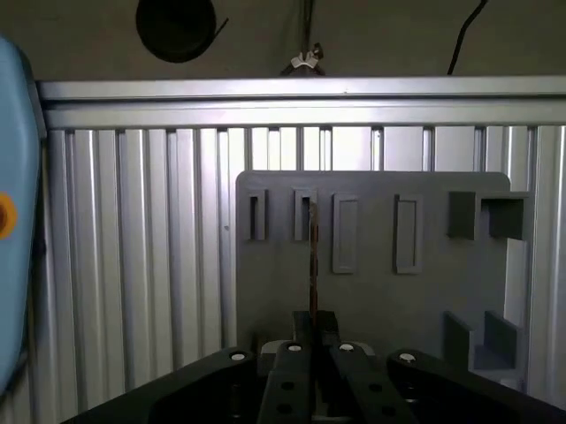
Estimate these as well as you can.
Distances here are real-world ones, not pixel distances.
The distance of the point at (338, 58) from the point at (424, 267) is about 0.93 meters.
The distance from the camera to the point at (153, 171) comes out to 0.27 meters.
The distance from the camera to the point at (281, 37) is 1.06 meters.
